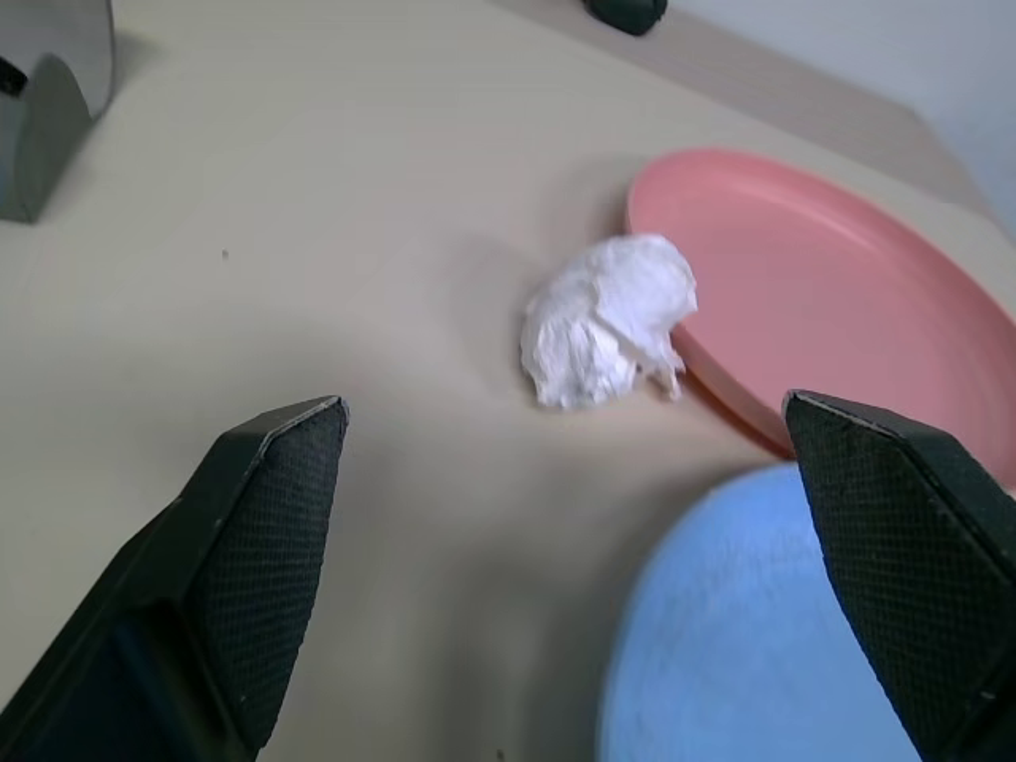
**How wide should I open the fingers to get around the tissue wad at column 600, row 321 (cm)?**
around 5.3 cm

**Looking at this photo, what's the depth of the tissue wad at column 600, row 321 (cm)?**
around 19.4 cm

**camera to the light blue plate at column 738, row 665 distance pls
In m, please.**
around 0.153 m

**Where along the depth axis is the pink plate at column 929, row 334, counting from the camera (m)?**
around 0.301 m

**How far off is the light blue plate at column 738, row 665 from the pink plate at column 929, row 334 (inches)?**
around 9.0 in

